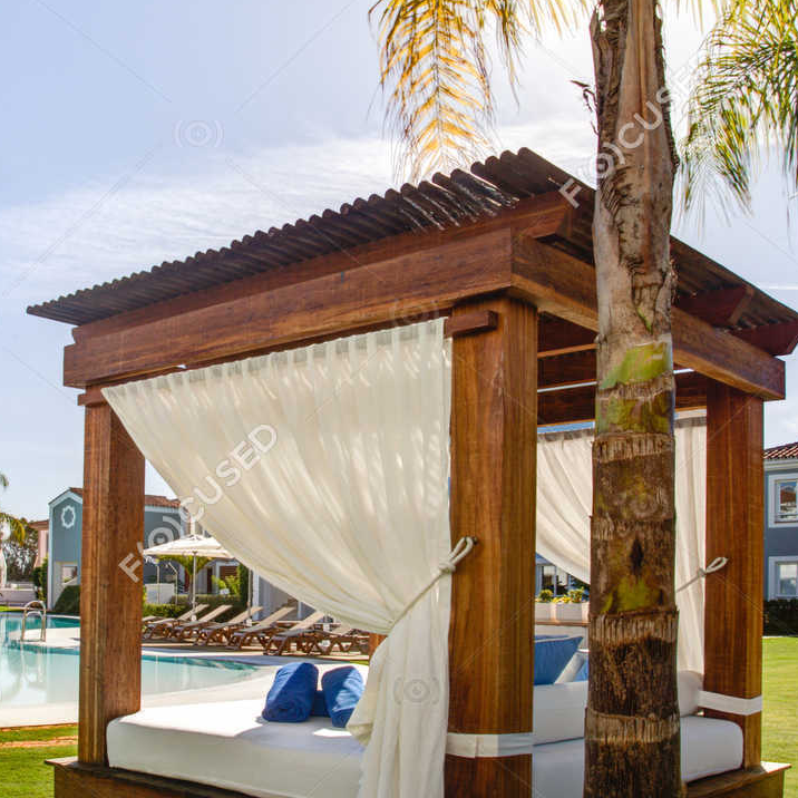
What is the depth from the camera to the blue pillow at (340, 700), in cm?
647.3
